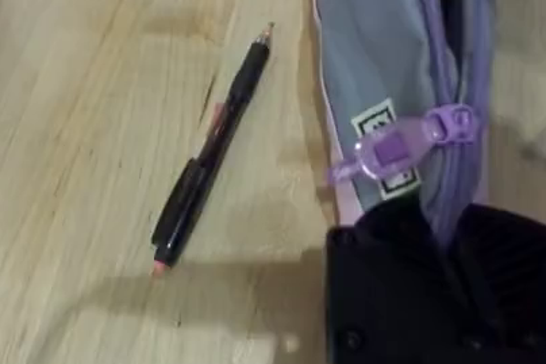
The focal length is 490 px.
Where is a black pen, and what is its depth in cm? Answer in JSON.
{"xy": [211, 153], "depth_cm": 25.1}
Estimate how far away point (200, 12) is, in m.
0.28
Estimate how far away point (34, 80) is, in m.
0.27
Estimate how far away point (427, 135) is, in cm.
17.5
